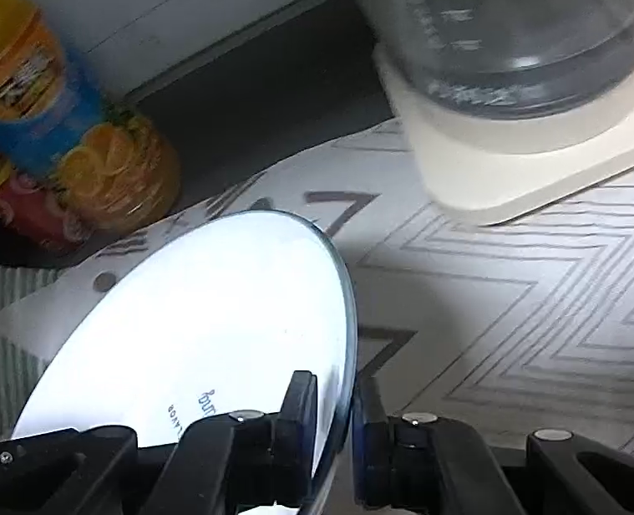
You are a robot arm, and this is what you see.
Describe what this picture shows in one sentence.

A black two-fingered gripper holds the rim of a white plate or shallow dish above a cloth with grey geometric lines, with a cream-based appliance with a clear container and some colourful bottles behind it.

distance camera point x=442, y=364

I'd say 28.5 cm.

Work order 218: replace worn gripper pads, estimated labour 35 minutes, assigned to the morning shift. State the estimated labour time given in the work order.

35 minutes

